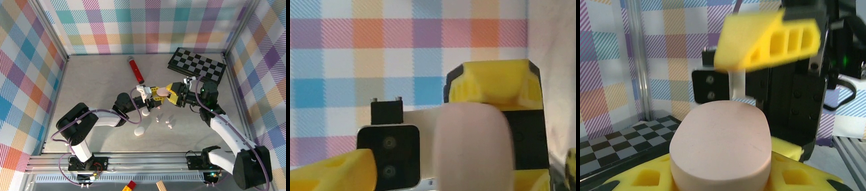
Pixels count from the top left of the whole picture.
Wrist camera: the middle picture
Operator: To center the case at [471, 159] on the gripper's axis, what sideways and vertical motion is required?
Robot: right by 0.0 inches, then up by 0.4 inches
